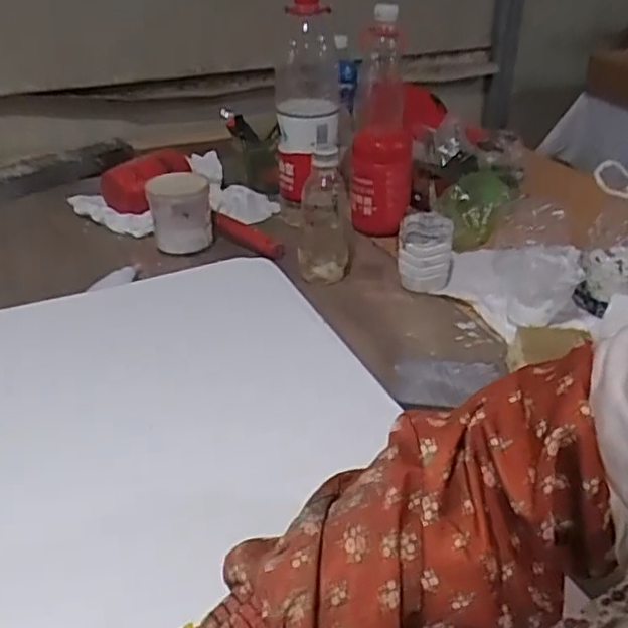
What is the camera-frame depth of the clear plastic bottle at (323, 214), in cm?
75.6
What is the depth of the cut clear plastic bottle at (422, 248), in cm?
77.4
